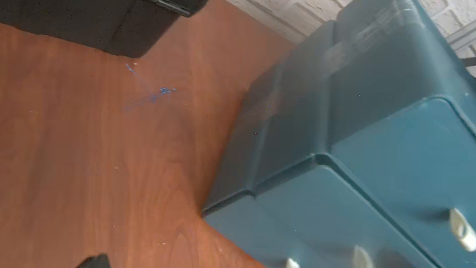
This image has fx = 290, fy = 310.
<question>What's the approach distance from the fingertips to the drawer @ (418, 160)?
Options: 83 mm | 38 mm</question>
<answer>83 mm</answer>
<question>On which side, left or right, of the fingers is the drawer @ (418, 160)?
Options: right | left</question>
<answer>right</answer>
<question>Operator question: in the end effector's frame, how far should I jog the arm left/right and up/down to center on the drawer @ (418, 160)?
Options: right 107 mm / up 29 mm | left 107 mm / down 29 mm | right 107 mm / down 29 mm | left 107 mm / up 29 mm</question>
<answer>right 107 mm / down 29 mm</answer>
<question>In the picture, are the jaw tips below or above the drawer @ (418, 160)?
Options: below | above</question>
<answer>below</answer>
